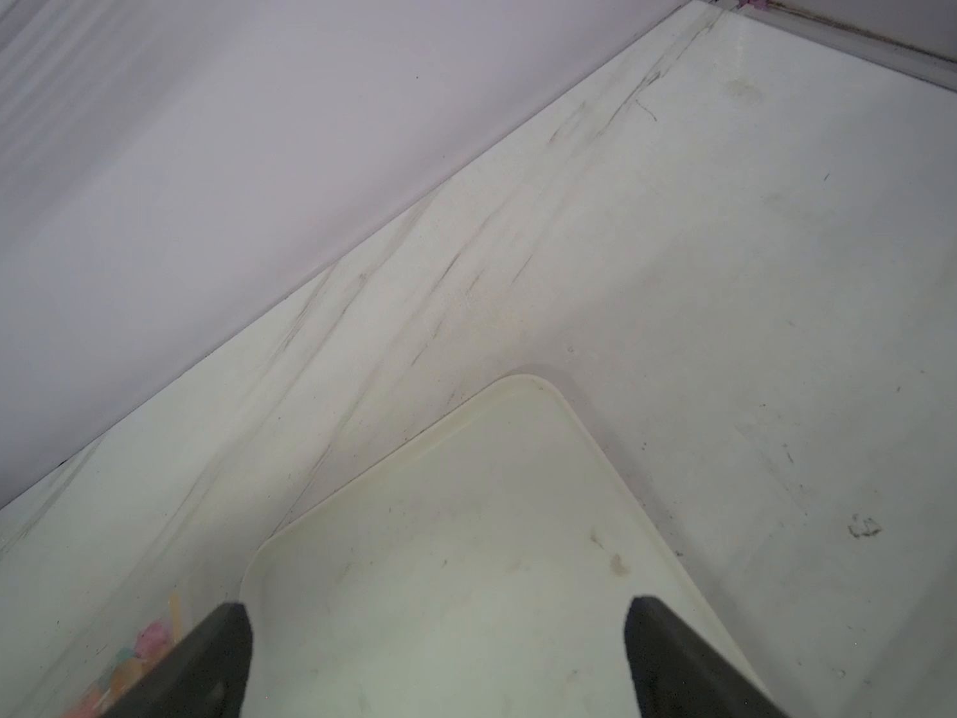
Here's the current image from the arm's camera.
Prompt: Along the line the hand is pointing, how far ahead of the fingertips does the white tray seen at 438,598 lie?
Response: Looks like 11.5 centimetres.

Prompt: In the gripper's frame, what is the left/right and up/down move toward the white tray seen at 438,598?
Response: Move the gripper 0.3 centimetres right and 14.0 centimetres down.

